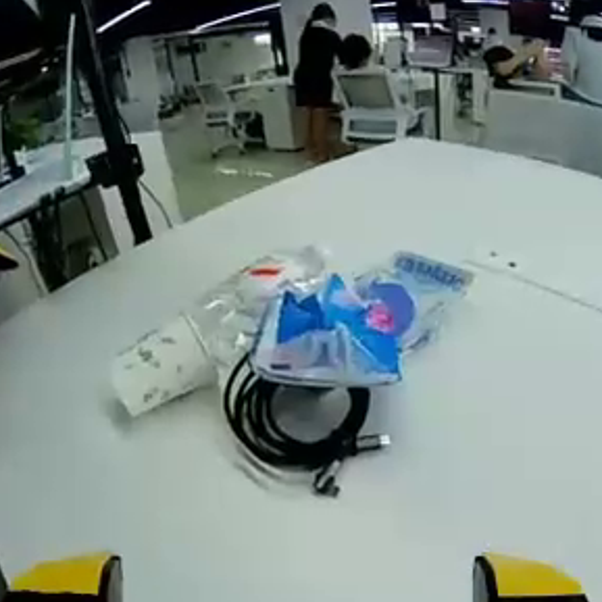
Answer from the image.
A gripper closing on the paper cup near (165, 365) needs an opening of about 5.4 cm.
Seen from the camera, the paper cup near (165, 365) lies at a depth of 33.4 cm.
